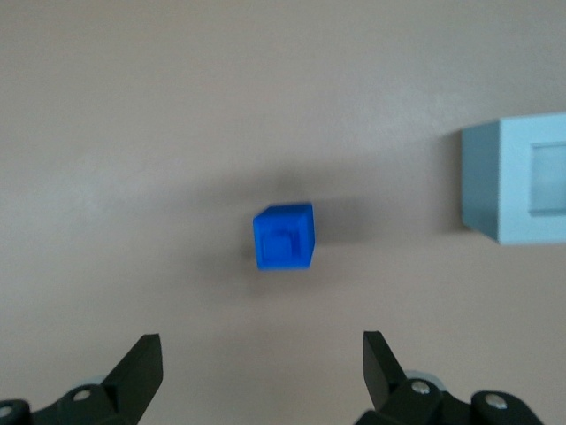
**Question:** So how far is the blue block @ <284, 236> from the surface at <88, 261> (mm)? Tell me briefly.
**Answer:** The 3D distance between the blue block @ <284, 236> and the surface at <88, 261> comes to 256mm.

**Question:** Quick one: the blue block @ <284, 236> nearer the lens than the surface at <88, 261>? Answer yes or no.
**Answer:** Yes

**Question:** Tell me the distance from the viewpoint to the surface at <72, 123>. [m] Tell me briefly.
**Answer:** The surface at <72, 123> sits 0.365m from the camera.

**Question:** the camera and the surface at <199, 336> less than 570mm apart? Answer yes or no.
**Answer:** Yes

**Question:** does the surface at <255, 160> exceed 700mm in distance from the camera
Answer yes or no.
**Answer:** No

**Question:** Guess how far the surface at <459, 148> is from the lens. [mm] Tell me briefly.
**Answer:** Measured from the camera, the surface at <459, 148> is 312mm away.

